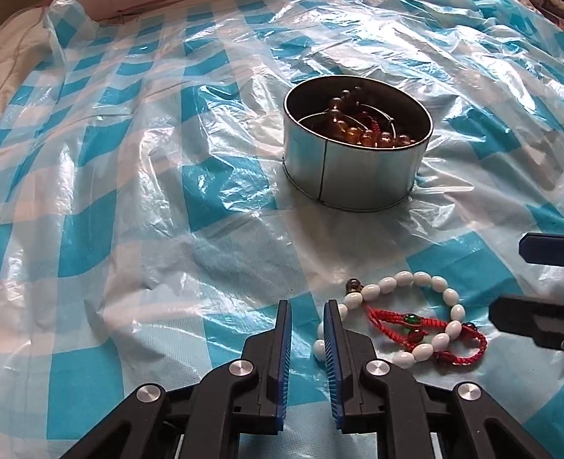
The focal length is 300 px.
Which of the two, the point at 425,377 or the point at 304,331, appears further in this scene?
the point at 304,331

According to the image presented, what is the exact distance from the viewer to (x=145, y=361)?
120mm

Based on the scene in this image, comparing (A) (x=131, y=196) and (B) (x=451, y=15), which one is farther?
(B) (x=451, y=15)

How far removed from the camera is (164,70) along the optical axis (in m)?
0.336

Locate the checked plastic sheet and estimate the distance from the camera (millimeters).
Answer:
[110, 209], 188 millimeters

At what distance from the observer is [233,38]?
38.9cm

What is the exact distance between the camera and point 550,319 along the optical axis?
0.076 metres

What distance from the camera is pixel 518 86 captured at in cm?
23.5

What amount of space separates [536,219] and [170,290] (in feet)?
0.801

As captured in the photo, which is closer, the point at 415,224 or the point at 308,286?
the point at 308,286

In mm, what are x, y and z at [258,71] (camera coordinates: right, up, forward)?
(-26, 160, 276)

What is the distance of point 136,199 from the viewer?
0.188 metres

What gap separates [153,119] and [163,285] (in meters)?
0.160

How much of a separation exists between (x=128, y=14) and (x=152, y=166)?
2.363 ft

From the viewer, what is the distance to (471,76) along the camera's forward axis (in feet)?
0.786

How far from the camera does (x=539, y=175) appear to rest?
0.603 ft

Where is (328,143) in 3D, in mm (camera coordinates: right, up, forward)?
(24, 46, 155)

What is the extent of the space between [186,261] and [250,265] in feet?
0.123

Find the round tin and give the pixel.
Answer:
(357, 143)
